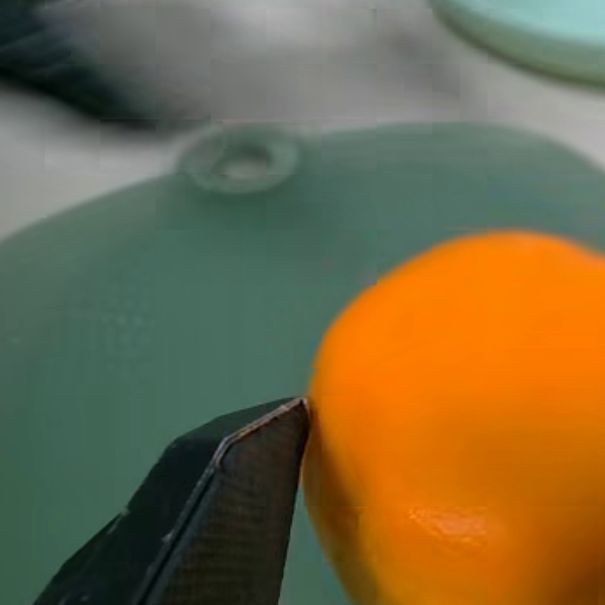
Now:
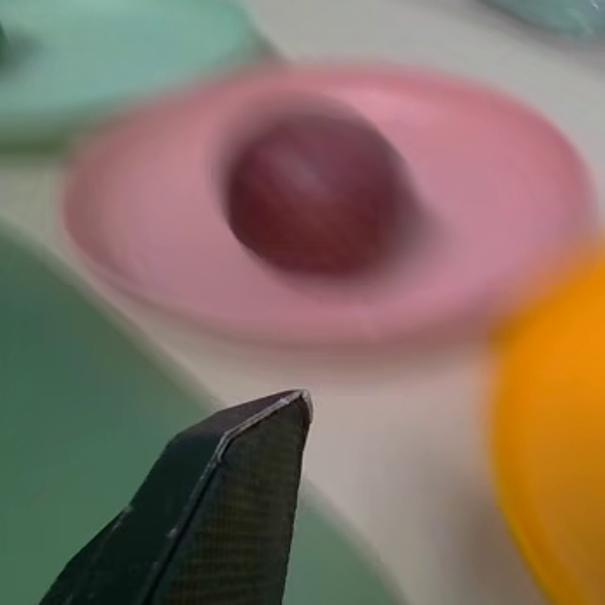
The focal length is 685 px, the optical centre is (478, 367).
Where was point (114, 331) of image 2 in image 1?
out of view
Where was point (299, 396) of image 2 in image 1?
on the gripper
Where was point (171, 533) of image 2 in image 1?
on the gripper
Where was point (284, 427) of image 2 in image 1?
on the gripper
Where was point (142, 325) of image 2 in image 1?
out of view
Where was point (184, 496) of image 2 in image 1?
on the gripper
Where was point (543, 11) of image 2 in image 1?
out of view
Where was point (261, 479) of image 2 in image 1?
on the gripper
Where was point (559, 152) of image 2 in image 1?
out of view
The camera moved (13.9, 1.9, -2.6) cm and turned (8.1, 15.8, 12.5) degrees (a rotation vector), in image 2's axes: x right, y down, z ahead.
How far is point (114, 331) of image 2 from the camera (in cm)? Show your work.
In image 1: out of view, so can't triangulate
Estimated depth ≈ 22.2 cm
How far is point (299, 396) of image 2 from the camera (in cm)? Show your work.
In image 1: it moves with the camera, so can't triangulate
Estimated depth ≈ 9.8 cm
